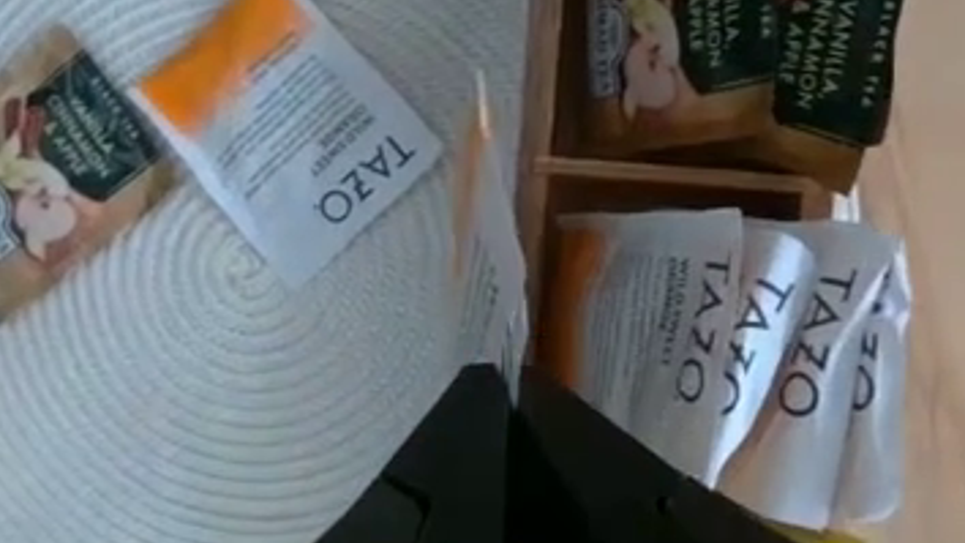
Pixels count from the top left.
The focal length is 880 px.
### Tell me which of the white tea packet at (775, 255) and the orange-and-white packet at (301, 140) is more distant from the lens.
The orange-and-white packet, I'd say.

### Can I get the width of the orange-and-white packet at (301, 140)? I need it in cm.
Around 8.0 centimetres across.

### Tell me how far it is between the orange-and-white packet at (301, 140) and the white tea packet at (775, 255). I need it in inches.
Looks like 5.8 inches.

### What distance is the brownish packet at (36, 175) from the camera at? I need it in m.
Maybe 0.283 metres.

